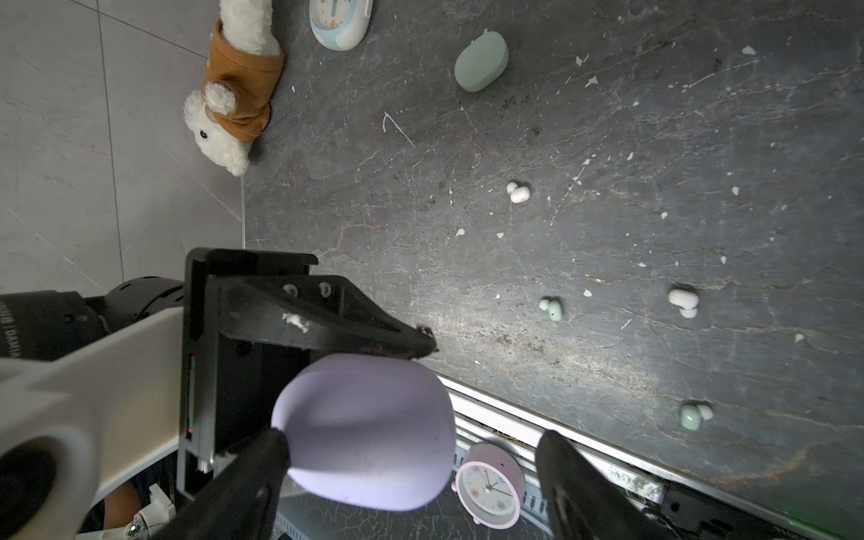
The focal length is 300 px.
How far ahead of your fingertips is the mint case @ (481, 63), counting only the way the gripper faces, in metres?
Still 0.331 metres.
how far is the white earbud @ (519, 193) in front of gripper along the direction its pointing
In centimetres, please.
Approx. 27.8 centimetres.
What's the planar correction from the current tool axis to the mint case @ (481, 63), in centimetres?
Move 7.9 centimetres right and 12.9 centimetres up.
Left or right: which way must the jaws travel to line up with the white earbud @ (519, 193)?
Going by the photo, right.
